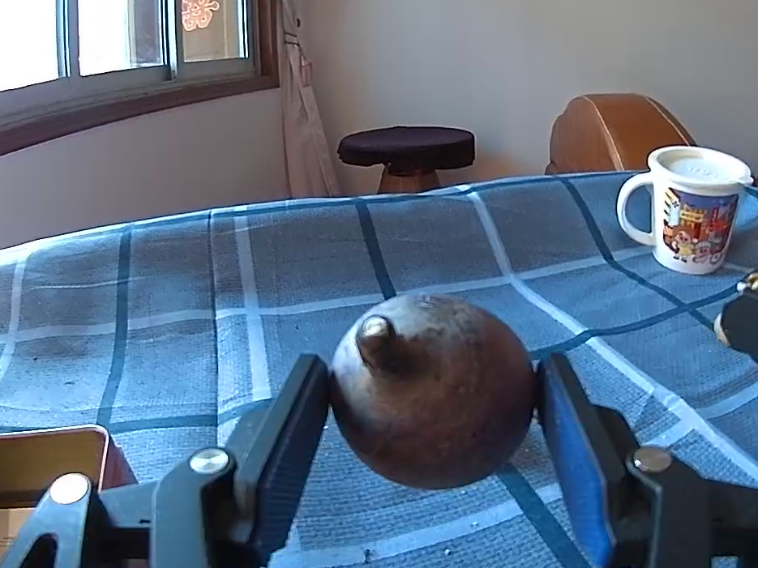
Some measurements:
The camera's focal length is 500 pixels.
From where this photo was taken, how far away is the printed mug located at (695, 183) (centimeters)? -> About 36.9 cm.
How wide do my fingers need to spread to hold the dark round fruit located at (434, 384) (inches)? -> About 1.8 in.
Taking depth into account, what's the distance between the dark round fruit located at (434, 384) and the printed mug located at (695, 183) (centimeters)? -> About 35.5 cm.
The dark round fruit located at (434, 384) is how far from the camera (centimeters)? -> About 10.0 cm.
